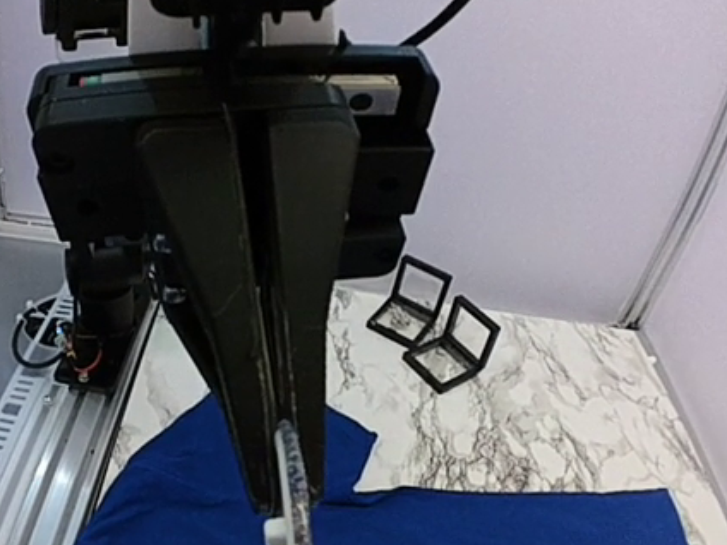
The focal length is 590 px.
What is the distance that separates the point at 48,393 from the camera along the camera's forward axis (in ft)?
1.765

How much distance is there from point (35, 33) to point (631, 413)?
913 mm

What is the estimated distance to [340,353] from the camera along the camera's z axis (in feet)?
2.261

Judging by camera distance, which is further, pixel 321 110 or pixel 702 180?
pixel 702 180

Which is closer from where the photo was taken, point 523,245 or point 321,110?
point 321,110

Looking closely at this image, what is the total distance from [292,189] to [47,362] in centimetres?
54.5

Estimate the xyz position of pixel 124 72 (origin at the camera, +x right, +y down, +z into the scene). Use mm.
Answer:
(-54, -47, 124)

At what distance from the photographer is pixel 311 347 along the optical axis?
0.360ft

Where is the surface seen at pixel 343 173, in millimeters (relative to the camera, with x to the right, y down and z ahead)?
(-4, -20, 121)

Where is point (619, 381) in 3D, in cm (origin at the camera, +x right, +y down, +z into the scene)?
(36.1, 14.6, 76.6)

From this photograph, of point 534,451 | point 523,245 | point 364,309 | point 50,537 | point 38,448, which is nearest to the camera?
point 50,537

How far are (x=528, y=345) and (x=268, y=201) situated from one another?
72.0cm

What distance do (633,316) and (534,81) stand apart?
1.438ft

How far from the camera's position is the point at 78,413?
527mm

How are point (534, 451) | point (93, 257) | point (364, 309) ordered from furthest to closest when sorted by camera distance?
1. point (364, 309)
2. point (534, 451)
3. point (93, 257)

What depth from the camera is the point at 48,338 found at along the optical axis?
60.0cm

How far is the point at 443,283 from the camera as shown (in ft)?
2.512

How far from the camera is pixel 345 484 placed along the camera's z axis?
1.747 feet

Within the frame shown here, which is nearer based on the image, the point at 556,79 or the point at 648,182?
the point at 556,79

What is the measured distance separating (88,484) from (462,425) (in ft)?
1.299

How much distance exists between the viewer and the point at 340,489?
1.726 ft

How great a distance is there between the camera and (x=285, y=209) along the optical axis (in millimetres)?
115

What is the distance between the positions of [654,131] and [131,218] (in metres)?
0.807
